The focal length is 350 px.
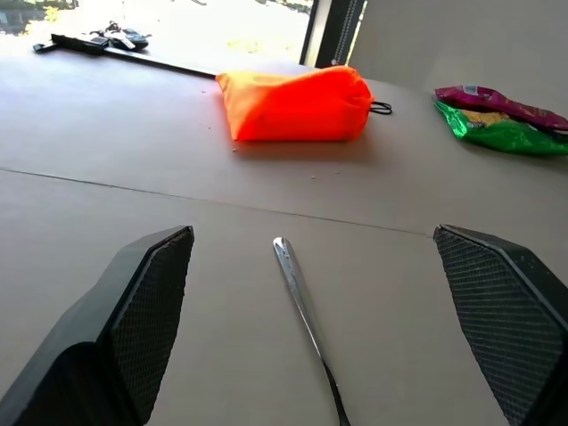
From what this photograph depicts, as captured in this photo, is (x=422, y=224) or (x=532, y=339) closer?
(x=532, y=339)

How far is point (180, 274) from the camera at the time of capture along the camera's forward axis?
91mm

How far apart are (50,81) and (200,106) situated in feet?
0.534

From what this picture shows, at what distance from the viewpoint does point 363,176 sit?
35.2 cm

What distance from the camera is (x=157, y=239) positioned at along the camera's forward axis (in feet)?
0.281

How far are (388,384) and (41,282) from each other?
19.7 cm

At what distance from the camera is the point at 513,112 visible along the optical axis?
514 millimetres

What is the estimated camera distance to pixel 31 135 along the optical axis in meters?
0.299

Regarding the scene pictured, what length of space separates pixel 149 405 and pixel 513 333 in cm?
7.4

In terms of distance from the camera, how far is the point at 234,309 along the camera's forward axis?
20.3 cm

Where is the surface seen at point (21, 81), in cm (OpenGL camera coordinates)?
(-27.8, 14.0, -37.0)

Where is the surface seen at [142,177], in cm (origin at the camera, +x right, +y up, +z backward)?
(-11.4, 2.9, -28.4)

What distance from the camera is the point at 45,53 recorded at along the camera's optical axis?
43.5cm

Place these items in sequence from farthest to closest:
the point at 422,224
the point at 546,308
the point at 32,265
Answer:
the point at 422,224
the point at 32,265
the point at 546,308

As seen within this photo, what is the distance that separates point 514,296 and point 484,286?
0.034 feet

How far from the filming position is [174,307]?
0.085 meters

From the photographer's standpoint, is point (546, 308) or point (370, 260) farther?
point (370, 260)

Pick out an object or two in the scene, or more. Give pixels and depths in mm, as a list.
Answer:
- handle [301, 302]: 216 mm
